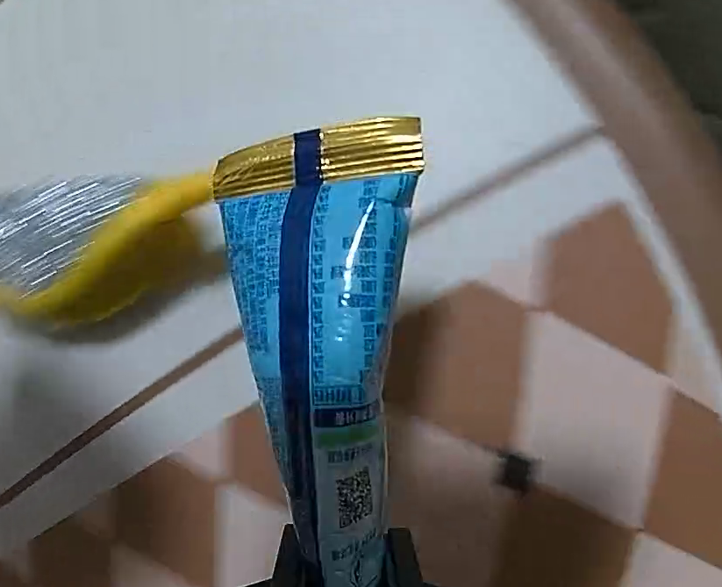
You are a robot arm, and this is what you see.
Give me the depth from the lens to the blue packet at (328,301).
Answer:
0.077 metres
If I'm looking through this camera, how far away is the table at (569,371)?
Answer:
0.142 metres
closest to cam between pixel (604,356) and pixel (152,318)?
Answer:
Pixel (604,356)
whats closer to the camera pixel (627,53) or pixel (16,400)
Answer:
Pixel (627,53)
